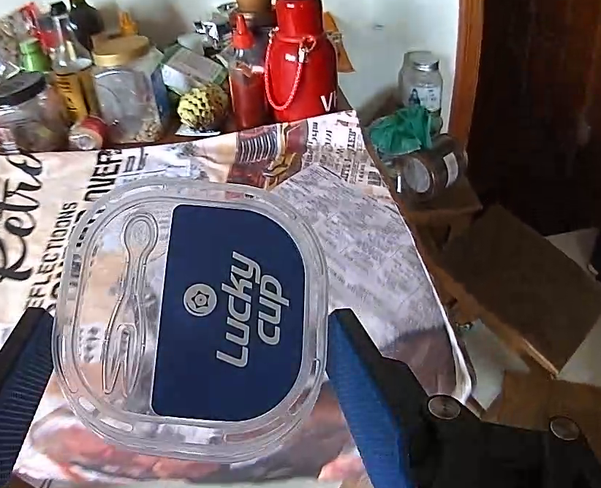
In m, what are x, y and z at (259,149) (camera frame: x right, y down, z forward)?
(-0.056, -0.133, 0.627)

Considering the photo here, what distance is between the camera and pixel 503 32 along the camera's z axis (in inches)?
66.14

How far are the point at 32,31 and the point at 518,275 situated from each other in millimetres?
1099

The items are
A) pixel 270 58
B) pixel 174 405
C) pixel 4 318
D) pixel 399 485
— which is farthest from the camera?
pixel 270 58

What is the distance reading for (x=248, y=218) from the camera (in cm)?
11.8

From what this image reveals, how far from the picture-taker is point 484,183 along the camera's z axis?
1989 millimetres

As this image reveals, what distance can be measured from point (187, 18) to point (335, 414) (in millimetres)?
801

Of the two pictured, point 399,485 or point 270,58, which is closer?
point 399,485

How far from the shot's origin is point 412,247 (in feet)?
1.58

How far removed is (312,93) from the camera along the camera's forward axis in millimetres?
596

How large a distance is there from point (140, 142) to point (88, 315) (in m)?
0.61

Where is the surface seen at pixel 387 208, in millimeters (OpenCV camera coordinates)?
(104, -40, 530)

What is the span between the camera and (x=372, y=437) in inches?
3.49

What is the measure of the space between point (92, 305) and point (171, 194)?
37mm

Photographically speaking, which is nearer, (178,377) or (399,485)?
(399,485)

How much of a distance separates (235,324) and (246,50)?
1.937 feet

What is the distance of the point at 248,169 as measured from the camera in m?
0.59

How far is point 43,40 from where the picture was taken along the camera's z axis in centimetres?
66.5

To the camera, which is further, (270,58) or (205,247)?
(270,58)

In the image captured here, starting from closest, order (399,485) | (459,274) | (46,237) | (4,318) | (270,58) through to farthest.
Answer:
(399,485) < (4,318) < (46,237) < (270,58) < (459,274)

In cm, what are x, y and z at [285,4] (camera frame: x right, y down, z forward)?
(-0.6, -31.2, 53.7)

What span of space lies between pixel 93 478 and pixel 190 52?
0.69 m

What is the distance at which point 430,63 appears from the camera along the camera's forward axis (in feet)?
2.99
